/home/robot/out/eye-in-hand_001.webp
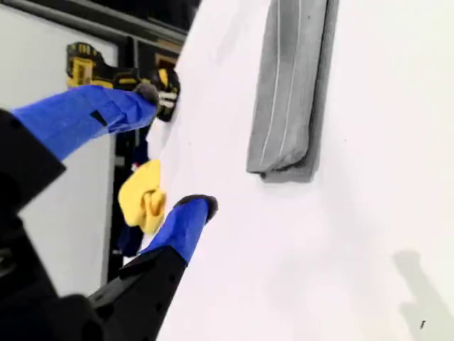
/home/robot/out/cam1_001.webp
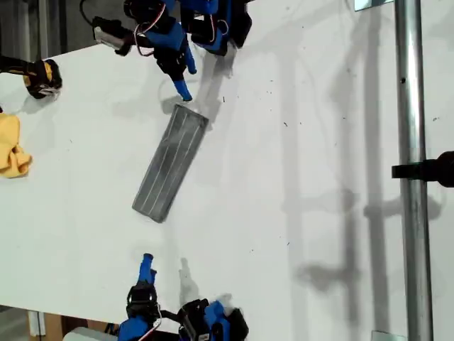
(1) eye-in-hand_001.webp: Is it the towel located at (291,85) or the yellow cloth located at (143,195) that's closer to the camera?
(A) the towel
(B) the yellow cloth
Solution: A
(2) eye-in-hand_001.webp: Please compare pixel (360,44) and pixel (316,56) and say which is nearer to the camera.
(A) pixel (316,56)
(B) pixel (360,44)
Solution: B
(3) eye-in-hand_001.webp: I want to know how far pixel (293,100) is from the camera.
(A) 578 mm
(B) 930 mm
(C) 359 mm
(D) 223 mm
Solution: C
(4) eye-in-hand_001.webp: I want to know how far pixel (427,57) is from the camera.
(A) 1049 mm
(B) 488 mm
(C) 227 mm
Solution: C
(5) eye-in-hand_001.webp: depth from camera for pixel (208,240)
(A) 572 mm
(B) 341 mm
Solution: A
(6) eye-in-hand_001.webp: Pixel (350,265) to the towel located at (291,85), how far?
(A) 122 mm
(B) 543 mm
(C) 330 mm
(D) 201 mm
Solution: D
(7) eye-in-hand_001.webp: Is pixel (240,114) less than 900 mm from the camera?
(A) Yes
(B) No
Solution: A
